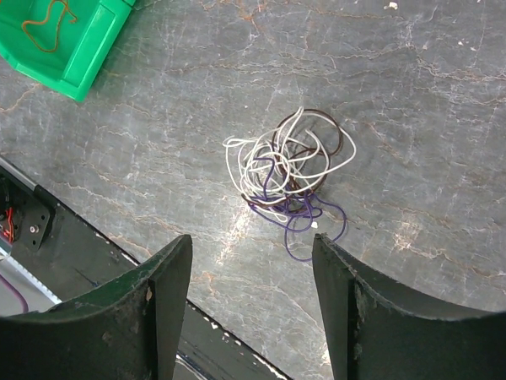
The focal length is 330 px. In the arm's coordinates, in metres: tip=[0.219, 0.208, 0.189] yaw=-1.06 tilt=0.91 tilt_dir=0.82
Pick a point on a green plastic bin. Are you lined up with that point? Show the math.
Green plastic bin: pixel (68, 71)
Going straight down, the gripper lands at: (320, 216)
Gap right in the image: about -0.263 m
Gap up in the image: about 0.158 m
Image right, in the arm's axes = (cos(yaw), sin(yaw)) = (cos(-1.06), sin(-1.06)) = (0.489, -0.872)
Image up, in the arm's axes = (-sin(yaw), cos(yaw)) = (0.872, 0.489)
Move = gap right * image right + gap up * image up = -0.263 * (0.489, -0.872) + 0.158 * (0.872, 0.489) = (0.009, 0.307) m
Target = tip + move = (0.219, 0.208) + (0.009, 0.307) = (0.228, 0.515) m
Length of the move = sqrt(0.009^2 + 0.307^2) = 0.307 m
Lined up (within 0.02 m)? 0.307 >= 0.02, so no
